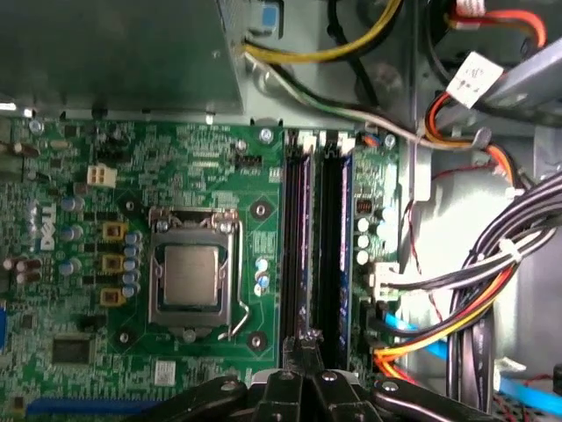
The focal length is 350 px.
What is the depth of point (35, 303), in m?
0.20
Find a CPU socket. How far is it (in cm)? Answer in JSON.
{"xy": [194, 243], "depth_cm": 19.5}
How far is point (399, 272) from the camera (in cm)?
21.2
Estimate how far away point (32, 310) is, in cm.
19.6
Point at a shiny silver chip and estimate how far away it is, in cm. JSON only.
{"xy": [190, 265], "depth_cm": 19.4}
